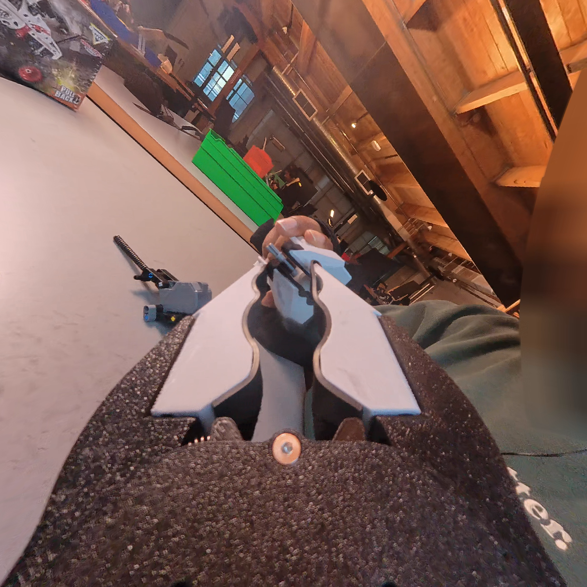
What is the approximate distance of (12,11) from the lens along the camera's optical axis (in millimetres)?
314

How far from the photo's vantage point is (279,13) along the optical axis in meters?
4.63

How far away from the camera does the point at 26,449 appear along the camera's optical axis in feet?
0.40

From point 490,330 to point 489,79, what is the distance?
4.29 metres

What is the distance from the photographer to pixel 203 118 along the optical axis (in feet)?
14.34

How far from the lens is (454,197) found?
3.95 m

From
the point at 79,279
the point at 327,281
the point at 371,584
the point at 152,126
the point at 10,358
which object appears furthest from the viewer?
the point at 152,126

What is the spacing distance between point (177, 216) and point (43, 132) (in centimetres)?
18.6

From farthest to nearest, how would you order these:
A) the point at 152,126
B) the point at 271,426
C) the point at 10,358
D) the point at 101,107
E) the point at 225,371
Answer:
the point at 152,126
the point at 101,107
the point at 271,426
the point at 10,358
the point at 225,371

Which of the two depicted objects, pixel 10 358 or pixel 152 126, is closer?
pixel 10 358

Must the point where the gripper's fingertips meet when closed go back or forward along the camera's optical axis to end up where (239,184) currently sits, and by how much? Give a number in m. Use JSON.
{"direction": "forward", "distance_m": 0.570}

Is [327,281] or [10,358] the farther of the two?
[10,358]

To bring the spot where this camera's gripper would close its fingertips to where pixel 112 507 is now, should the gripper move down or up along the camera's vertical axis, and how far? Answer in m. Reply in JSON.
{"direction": "down", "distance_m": 0.053}

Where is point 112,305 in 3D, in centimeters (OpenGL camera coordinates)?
(-15.9, -1.1, -21.7)

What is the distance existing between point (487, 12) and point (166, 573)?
4.22 meters

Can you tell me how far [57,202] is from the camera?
0.25 meters

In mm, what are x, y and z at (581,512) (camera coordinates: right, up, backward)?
(192, -146, -164)

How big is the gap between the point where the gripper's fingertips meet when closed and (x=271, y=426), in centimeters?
19.0

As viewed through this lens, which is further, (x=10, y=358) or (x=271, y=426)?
(x=271, y=426)

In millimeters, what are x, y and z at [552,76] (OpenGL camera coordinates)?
(2122, 1777, -2017)

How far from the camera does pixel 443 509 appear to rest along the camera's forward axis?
44mm

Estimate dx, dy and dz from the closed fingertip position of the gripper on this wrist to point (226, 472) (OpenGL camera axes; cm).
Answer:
(-1.3, -5.0, 10.4)

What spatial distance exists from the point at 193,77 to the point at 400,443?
19.565 ft

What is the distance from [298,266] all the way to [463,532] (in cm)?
13.3

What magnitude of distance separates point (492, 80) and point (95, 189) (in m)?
4.44

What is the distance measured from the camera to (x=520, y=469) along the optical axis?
19.2cm

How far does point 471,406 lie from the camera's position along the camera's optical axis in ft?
0.21
